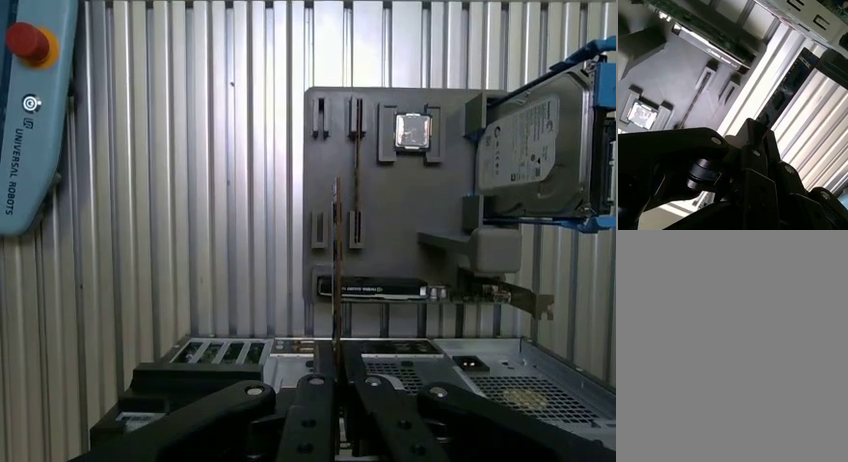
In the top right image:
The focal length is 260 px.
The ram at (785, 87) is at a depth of 14.7 centimetres.
